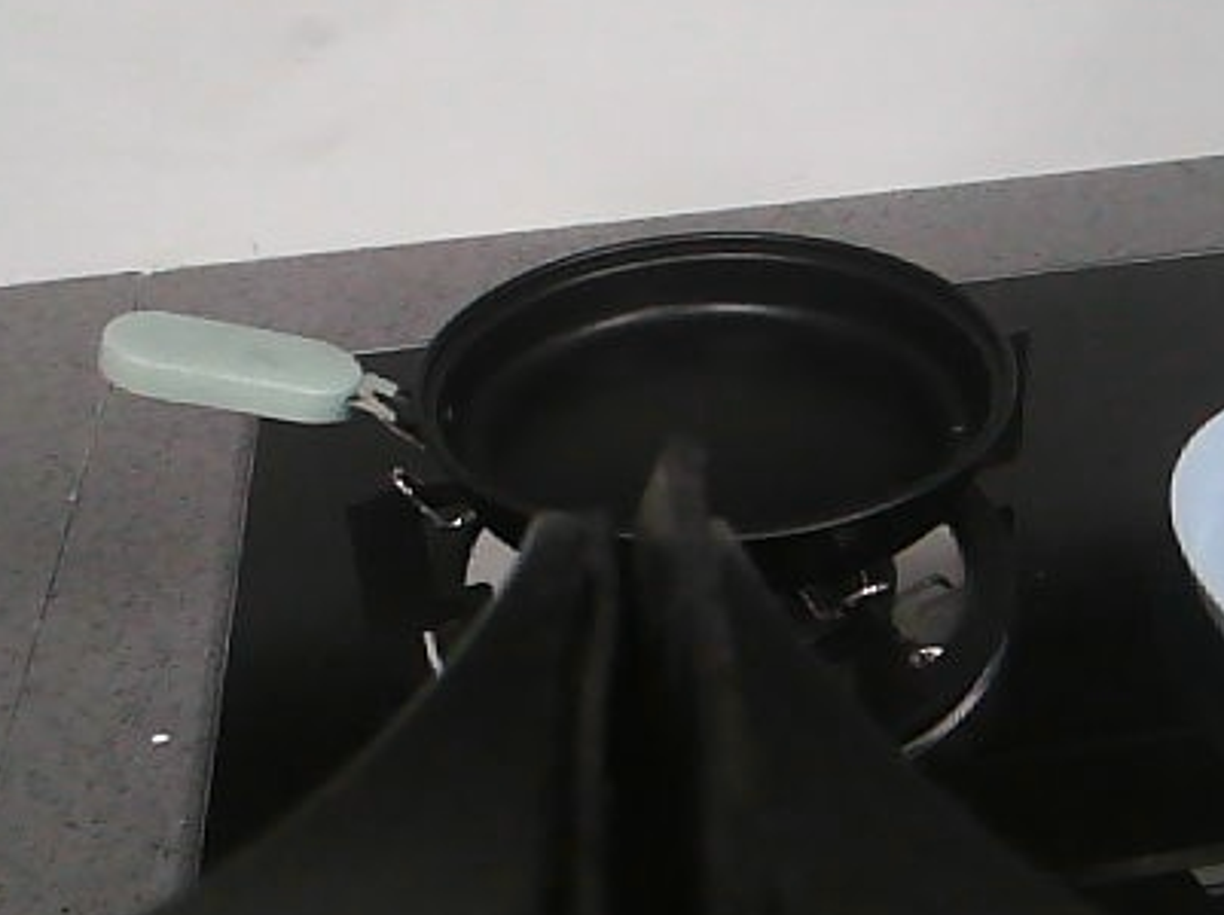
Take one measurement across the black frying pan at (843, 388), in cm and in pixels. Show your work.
Physical span ≈ 23.0 cm
Edge pixels: (116, 321), (1003, 432)
Span in the image = sqrt((1003 - 116)^2 + (432 - 321)^2) = 894 px
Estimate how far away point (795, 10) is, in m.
0.665
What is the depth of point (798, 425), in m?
0.436
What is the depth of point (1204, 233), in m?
0.666
